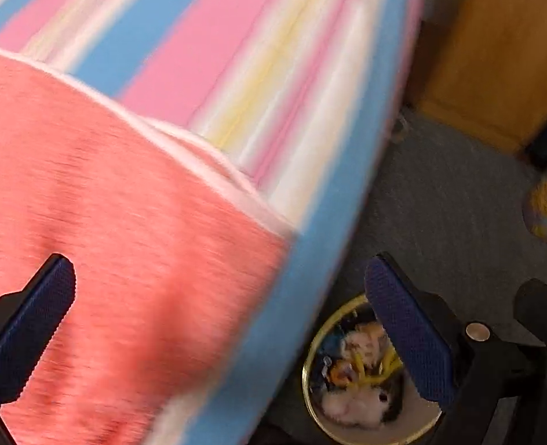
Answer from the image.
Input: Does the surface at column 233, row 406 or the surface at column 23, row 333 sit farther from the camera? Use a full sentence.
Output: Between the surface at column 233, row 406 and the surface at column 23, row 333, the greater distance from the camera belongs to the surface at column 233, row 406.
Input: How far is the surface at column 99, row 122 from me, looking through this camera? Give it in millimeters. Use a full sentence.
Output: The distance between the camera and the surface at column 99, row 122 comes out to 217 millimeters.
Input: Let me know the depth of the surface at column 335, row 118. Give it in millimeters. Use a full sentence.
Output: The surface at column 335, row 118 lies at roughly 256 millimeters from the camera.
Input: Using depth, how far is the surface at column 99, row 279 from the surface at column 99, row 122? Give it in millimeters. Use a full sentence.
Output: The estimated distance from the surface at column 99, row 122 to the surface at column 99, row 279 is 108 millimeters.
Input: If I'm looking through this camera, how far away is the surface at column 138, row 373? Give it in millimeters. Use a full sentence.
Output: Seen from the camera, the surface at column 138, row 373 lies at a depth of 173 millimeters.
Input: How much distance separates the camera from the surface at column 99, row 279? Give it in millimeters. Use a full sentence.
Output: Seen from the camera, the surface at column 99, row 279 lies at a depth of 186 millimeters.
